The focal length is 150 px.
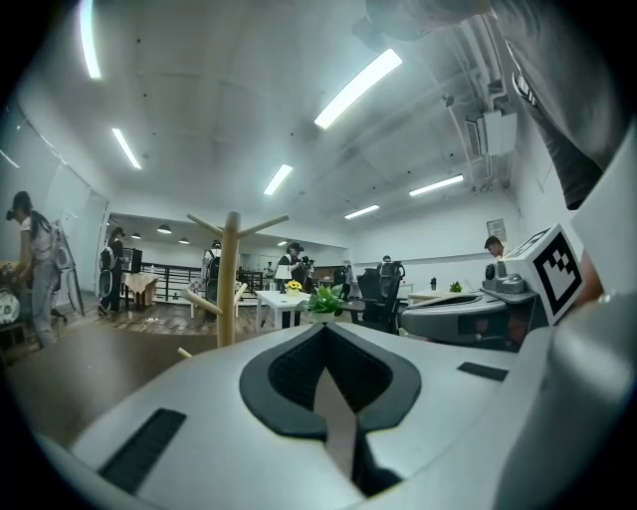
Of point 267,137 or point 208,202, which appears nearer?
point 267,137

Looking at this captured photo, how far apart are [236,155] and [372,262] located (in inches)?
208.92

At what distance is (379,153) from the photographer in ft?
8.953

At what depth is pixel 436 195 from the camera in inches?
141.52

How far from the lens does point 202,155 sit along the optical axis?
2.652 metres

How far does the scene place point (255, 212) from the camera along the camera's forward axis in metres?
4.197

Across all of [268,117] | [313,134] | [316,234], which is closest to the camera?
[268,117]

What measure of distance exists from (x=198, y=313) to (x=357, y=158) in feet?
15.756

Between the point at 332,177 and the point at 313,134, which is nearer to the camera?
the point at 313,134

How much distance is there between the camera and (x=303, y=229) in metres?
5.148

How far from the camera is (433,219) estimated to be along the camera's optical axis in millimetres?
3847

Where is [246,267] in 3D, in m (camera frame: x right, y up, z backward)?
(-2.695, -0.588, -5.118)

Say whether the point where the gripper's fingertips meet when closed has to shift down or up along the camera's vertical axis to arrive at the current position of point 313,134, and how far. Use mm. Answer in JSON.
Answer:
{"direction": "up", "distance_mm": 2309}

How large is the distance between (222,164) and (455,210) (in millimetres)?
6381

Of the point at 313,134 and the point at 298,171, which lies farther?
the point at 298,171

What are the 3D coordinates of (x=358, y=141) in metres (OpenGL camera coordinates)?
(0.735, 2.101, -2.462)

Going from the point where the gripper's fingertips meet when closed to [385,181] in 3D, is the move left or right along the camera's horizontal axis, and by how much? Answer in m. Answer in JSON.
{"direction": "right", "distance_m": 1.711}

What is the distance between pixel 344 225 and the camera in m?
6.246

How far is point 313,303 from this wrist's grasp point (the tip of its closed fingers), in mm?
569

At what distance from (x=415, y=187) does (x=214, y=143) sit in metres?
5.075

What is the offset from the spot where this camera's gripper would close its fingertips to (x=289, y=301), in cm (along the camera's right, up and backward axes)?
(-30.6, -42.3, -126.2)

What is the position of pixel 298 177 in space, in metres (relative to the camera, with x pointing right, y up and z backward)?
(-0.601, 1.980, -3.778)

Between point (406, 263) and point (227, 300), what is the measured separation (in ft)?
16.976

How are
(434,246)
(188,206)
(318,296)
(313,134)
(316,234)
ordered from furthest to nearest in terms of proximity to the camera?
(316,234), (434,246), (188,206), (313,134), (318,296)

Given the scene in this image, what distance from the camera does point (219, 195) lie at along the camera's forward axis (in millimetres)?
3558

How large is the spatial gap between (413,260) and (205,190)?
639.3 cm

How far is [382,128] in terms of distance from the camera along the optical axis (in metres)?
2.134
